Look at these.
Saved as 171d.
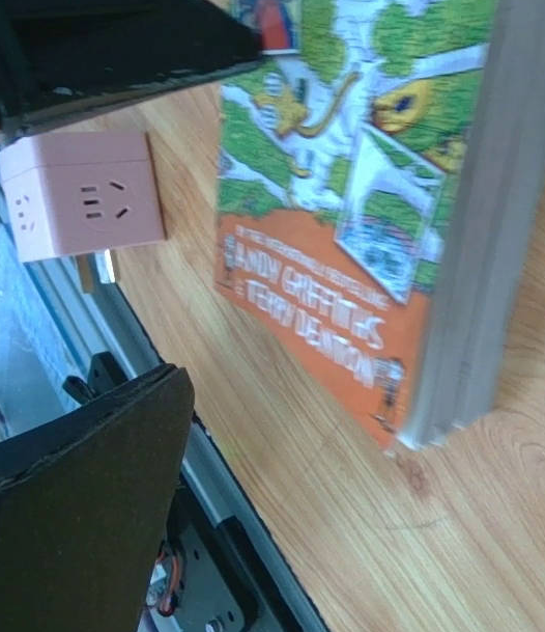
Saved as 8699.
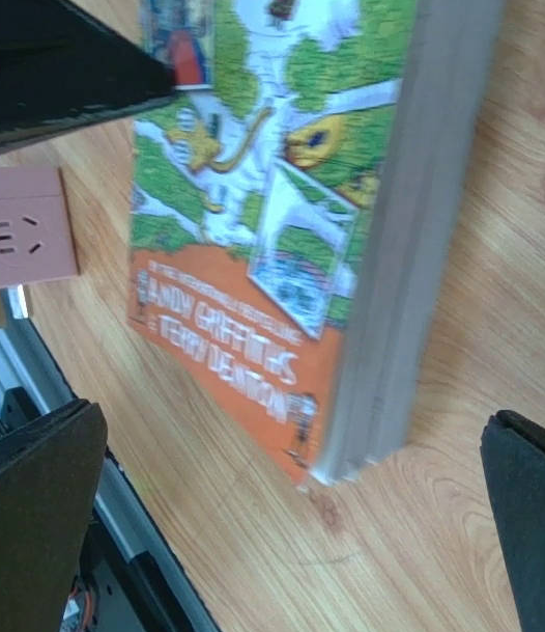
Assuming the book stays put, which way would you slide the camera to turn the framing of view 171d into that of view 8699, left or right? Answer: right
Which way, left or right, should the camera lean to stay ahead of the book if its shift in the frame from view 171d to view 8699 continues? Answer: left
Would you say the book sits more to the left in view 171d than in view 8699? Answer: no
